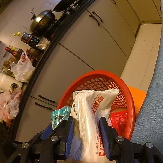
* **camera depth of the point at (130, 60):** 1038 millimeters
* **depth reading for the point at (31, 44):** 646 millimeters
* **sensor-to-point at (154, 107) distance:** 95 millimeters
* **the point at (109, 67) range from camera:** 897 millimeters
